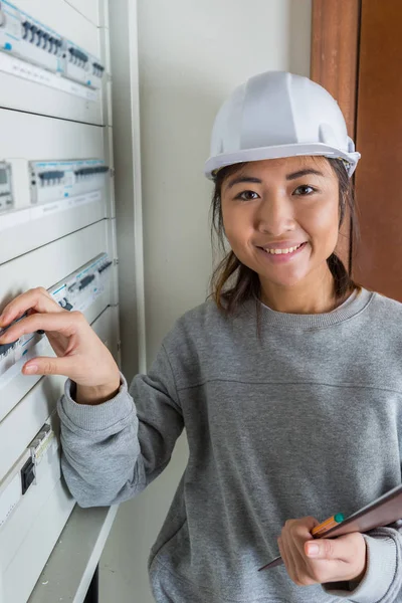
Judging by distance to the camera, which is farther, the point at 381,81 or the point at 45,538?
the point at 381,81

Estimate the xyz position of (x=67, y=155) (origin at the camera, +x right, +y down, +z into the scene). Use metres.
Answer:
(-0.21, -0.23, 0.98)

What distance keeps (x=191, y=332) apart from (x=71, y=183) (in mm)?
329

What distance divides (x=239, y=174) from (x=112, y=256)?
412mm

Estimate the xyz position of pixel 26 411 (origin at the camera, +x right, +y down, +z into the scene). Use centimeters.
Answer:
(-23, 15, 84)

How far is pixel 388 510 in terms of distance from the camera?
0.74 meters

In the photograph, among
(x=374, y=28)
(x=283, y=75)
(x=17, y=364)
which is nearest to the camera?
(x=17, y=364)

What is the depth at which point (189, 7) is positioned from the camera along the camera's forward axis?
1215 mm

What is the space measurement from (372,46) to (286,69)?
0.16 meters

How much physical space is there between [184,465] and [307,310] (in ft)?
1.79

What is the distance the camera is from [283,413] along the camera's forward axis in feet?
3.29

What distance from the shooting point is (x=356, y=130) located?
1.21 m

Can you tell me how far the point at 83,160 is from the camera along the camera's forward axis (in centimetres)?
105

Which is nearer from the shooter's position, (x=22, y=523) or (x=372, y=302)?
(x=22, y=523)

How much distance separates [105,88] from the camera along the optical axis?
1194mm

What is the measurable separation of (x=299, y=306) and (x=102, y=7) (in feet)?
2.17

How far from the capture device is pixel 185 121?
1259 millimetres

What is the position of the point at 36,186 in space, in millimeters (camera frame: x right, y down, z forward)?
(-217, -152, 828)

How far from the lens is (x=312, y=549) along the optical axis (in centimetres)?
78

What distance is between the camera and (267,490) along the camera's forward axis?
1.00 m

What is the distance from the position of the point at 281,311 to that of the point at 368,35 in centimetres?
56

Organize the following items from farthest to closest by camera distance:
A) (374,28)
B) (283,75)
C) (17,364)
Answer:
(374,28) > (283,75) > (17,364)

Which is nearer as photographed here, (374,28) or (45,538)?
(45,538)
